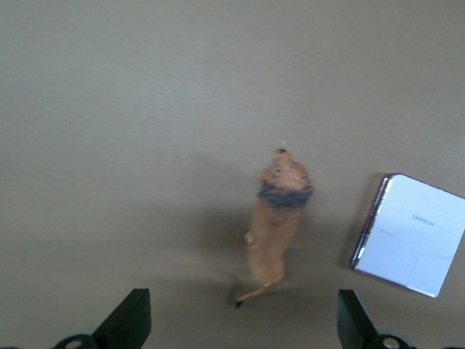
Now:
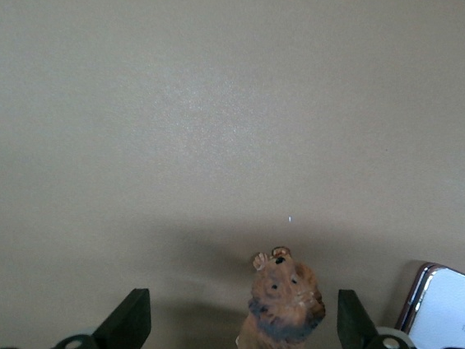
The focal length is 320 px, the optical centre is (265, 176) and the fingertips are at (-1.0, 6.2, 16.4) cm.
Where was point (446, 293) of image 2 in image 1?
[400, 192]
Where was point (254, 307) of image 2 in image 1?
[263, 188]
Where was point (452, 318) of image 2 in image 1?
[405, 210]
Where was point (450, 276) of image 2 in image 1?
[404, 180]
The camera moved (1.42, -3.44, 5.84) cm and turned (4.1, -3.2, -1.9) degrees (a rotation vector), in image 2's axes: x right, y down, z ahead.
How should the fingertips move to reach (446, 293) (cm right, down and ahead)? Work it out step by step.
In image 1: (400, 192)
Lens distortion: small
With the camera's turn undone = (400, 192) rotated by (-4.1, 3.2, 1.9) degrees = (422, 221)
Disparity in y = 221 − 293 = -72 px
Pixels from centre = 221 − 176 = 45 px
Depth = (focal length × move down − pixels from centre × move ahead) / disparity = (320 × (-3.44) − 45 × 5.84) / (-72) = (-1100.8 − 262.8) / (-72) = -1363.6 / (-72) = 18.9 cm
Right of the camera = (x − centre x) × depth / focal length = (446 − 265) × 18.9 / 320 = 10.7 cm
Down from the camera = (y − centre y) × depth / focal length = (293 − 176) × 18.9 / 320 = 6.9 cm
Offset = (right, down, depth) − fingertips = (10.7, 6.9, 18.9) − (-1.0, 6.2, 16.4) = (11.7, 0.7, 2.5) cm
Is that point where the fingertips would close? no
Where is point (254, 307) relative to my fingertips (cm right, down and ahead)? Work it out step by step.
In image 1: (263, 188)
Lens distortion: small
With the camera's turn undone = (263, 188) rotated by (-4.1, 3.2, 1.9) degrees = (280, 211)
Disparity in y = 211 − 307 = -96 px
Pixels from centre = 211 − 176 = 35 px
Depth = (focal length × move down − pixels from centre × move ahead) / disparity = (320 × (-3.44) − 35 × 5.84) / (-96) = (-1100.8 − 204.4) / (-96) = -1305.2 / (-96) = 13.6 cm
Right of the camera = (x − centre x) × depth / focal length = (254 − 265) × 13.6 / 320 = -0.5 cm
Down from the camera = (y − centre y) × depth / focal length = (307 − 176) × 13.6 / 320 = 5.6 cm
Offset = (right, down, depth) − fingertips = (-0.5, 5.6, 13.6) − (-1.0, 6.2, 16.4) = (0.5, -0.6, -2.8) cm
Is that point where the fingertips would close? maybe
